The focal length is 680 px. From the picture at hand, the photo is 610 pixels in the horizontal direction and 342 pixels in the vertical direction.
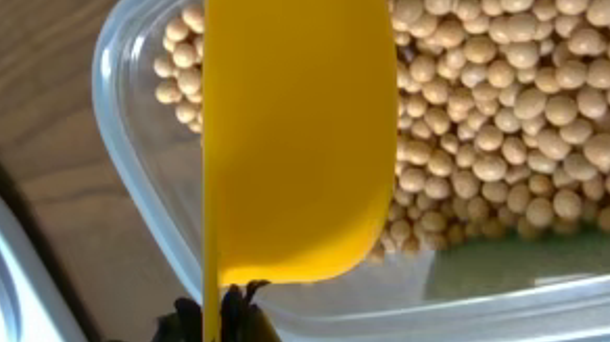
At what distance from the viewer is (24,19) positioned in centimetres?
28.0

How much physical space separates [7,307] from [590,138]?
27.1cm

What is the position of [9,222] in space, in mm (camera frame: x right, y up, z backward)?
(-146, -26, -321)

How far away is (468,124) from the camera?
18.4 cm

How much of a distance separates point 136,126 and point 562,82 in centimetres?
11.1

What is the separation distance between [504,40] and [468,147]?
3.3cm

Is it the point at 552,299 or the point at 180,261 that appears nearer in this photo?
the point at 552,299

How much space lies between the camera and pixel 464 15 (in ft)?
0.540

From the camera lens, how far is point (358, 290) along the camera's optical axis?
0.198m

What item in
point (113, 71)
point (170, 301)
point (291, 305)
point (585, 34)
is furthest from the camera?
point (170, 301)

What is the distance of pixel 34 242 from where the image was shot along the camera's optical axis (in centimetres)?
34.1

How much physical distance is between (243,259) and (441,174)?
9.4cm

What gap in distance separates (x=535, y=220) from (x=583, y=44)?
44 mm

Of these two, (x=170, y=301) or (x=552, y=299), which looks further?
(x=170, y=301)

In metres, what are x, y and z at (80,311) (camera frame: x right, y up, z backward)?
(-0.118, -0.074, -0.349)

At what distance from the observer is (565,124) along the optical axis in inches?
6.59

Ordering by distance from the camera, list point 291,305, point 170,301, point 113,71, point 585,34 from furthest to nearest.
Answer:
point 170,301 > point 291,305 > point 113,71 > point 585,34

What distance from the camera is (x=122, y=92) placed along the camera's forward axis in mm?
187

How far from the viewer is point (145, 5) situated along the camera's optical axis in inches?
6.74

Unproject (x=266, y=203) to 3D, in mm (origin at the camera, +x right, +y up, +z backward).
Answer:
(-7, -5, -111)

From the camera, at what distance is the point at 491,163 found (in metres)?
0.181

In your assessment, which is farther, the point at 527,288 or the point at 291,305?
the point at 291,305

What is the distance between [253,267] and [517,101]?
89mm
